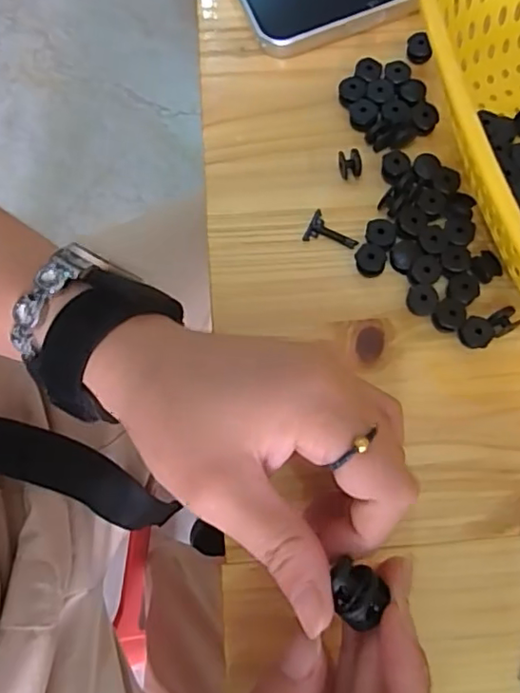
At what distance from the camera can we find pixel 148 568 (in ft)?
2.646

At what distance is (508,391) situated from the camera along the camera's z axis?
9.70 inches

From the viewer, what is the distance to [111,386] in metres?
0.211

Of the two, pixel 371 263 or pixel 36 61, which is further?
pixel 36 61

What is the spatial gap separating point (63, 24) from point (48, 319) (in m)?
1.328

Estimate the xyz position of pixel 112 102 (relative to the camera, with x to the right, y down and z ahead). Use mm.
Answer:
(-315, -531, 1241)

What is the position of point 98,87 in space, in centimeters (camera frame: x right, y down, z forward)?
(-34.9, -56.7, 125.2)

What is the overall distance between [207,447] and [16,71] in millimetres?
1376

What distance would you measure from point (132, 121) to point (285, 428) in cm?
118.8

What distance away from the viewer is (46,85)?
1.272 m

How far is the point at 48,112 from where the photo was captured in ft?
4.153

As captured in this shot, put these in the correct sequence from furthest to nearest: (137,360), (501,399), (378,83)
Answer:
(378,83) > (501,399) > (137,360)

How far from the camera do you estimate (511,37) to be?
0.271m

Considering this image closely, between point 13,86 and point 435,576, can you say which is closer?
point 435,576

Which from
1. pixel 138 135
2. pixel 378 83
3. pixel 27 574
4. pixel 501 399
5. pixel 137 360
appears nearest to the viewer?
pixel 137 360

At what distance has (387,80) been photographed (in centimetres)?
27.9

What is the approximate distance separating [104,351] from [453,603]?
0.545ft

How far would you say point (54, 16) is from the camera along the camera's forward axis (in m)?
1.296

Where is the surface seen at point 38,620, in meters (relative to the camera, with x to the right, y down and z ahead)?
(-0.119, 0.148, 0.335)

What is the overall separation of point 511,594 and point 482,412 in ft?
0.236

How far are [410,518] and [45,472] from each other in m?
0.217

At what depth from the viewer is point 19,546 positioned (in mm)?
342

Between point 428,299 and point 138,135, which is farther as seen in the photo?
point 138,135
